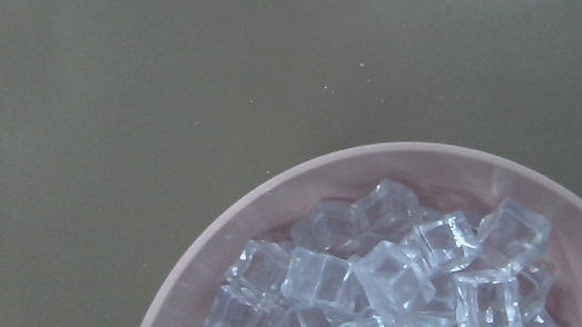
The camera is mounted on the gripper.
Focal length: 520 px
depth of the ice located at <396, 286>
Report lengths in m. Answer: Somewhere near 0.21 meters.
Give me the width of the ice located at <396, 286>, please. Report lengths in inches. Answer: roughly 1 inch
